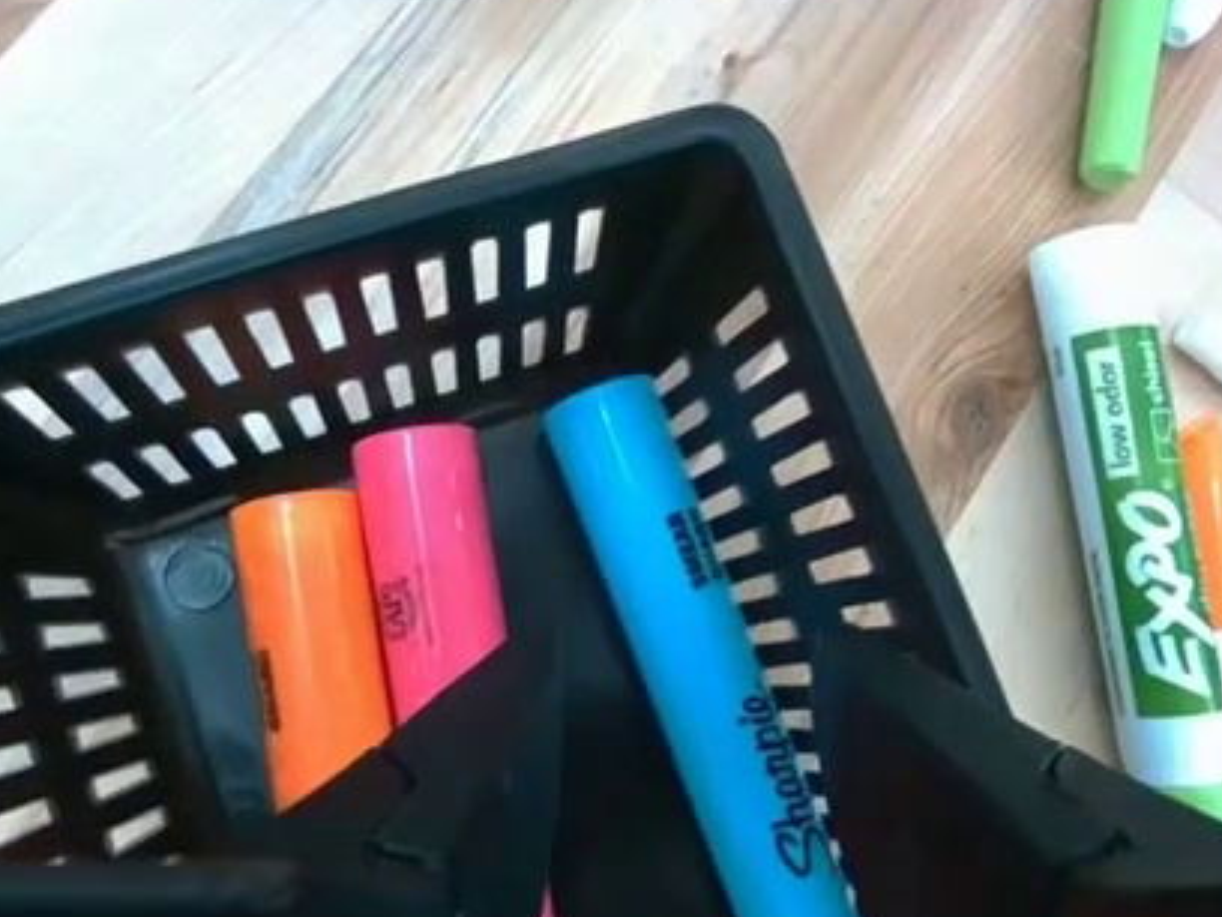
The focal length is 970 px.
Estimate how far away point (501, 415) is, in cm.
15.8
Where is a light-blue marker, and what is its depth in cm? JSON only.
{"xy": [609, 436], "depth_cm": 13.5}
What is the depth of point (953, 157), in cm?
17.9
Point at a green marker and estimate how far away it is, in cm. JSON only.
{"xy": [1181, 732], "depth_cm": 15.3}
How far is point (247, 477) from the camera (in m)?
0.146
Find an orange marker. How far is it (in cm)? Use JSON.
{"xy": [295, 528], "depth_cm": 13.4}
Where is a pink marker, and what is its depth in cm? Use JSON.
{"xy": [414, 462], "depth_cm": 13.6}
